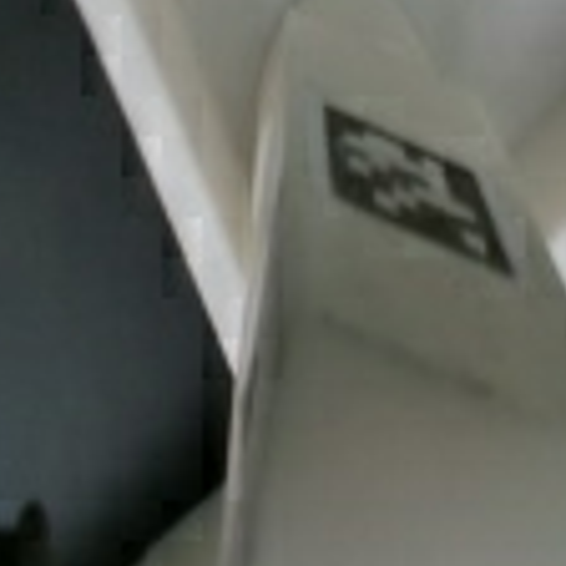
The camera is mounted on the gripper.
The nearer to the camera, of the spot at pixel [548, 502] and the spot at pixel [93, 533], is the spot at pixel [548, 502].
Of the spot at pixel [528, 528] and the spot at pixel [462, 58], the one in front from the camera's view is the spot at pixel [528, 528].
In the comparison between the spot at pixel [179, 462] and the spot at pixel [214, 204], the closer to the camera is the spot at pixel [214, 204].
Relative to the camera, the spot at pixel [507, 512] sits at a depth of 2.5 in.
